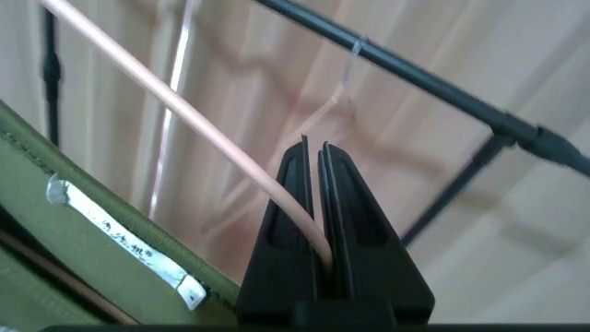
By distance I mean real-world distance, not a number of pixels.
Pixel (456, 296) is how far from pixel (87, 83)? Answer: 1092 mm
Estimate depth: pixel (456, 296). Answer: 782 mm
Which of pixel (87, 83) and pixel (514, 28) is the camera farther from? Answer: pixel (87, 83)
